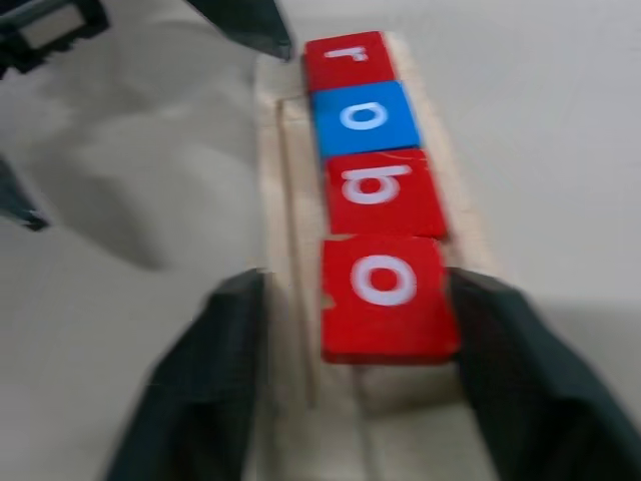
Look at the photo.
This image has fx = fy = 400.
Q1. What's the depth of the wooden tray @ (286, 302) in this frame?
A1. 10.3 cm.

Q2. Estimate the distance between the camera and the surface at (80, 96).
A2. 16.5 cm.

Q3. Quick one: depth of the surface at (299, 58)?
A3. 15.7 cm.

Q4. what depth is the surface at (81, 87) at
A4. 16.9 cm.

Q5. Depth estimate for the surface at (430, 229), please.
A5. 10.7 cm.

